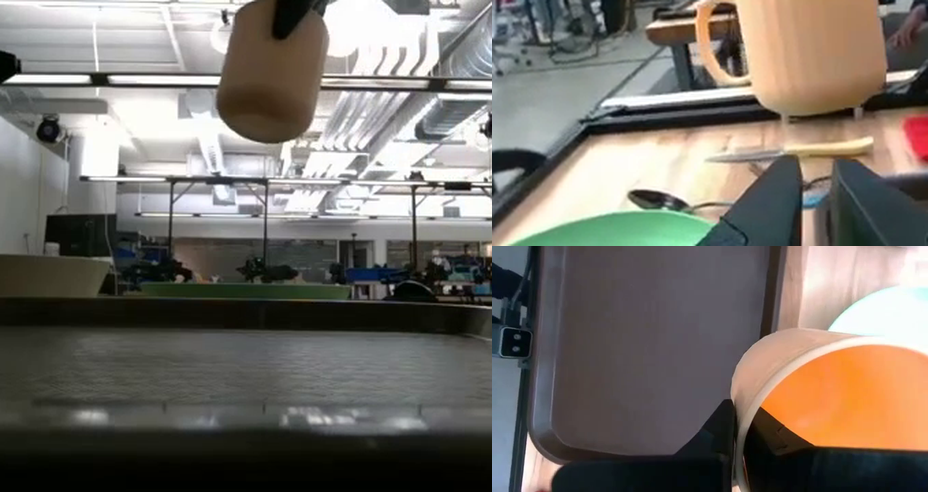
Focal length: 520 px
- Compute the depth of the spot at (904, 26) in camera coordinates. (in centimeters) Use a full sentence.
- Seen from the camera, the spot at (904, 26) lies at a depth of 175.4 cm.
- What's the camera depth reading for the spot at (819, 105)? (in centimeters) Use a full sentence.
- The camera is separated from the spot at (819, 105) by 28.4 cm.
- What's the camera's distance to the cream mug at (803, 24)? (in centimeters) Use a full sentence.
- The cream mug at (803, 24) appears at a camera distance of 27.4 cm.
